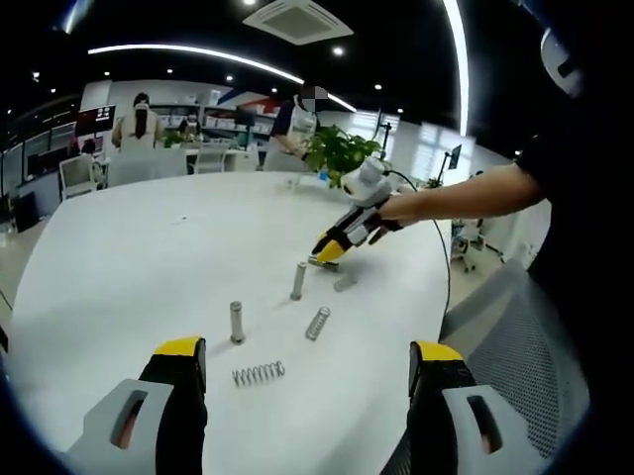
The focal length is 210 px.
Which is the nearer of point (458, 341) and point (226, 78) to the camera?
point (458, 341)

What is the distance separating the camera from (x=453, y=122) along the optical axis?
3.369 metres

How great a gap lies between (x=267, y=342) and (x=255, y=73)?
5681mm

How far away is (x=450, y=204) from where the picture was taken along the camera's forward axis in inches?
11.75

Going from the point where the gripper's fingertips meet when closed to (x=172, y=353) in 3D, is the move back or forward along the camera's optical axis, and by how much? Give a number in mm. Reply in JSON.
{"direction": "back", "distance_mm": 43}

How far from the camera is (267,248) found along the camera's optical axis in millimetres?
412

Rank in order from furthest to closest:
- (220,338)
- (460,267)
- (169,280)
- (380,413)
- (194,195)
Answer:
(460,267) > (194,195) > (169,280) > (220,338) > (380,413)

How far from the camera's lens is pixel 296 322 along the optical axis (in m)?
0.257

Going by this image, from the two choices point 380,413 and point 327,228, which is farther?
point 327,228

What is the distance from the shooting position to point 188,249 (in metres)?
0.345

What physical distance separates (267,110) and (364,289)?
5766 millimetres

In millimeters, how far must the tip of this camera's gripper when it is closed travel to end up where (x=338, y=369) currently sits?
120

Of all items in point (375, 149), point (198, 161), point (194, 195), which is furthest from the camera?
point (198, 161)

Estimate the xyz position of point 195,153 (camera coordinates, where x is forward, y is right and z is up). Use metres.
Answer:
(2.294, -1.579, 1.220)

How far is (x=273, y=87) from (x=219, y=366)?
5.959 meters

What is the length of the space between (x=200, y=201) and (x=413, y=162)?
4883mm

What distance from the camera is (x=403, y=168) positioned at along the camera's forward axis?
4.414 metres

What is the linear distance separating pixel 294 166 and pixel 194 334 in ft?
4.909

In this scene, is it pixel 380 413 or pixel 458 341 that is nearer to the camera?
pixel 380 413

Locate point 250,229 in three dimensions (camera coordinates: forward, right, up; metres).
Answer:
(0.479, -0.150, 0.037)

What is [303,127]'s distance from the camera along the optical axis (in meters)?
1.342

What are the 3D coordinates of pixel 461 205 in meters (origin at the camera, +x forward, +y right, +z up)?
(0.289, 0.252, 0.068)

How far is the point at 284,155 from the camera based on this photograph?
1.477m

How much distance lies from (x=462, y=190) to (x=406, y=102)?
16.268ft

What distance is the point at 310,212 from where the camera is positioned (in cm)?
67.6

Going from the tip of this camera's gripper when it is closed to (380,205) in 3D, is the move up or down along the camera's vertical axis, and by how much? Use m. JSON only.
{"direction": "up", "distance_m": 0.127}

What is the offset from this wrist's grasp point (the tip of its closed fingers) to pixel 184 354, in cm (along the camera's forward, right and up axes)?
(-4.1, -6.4, 0.7)
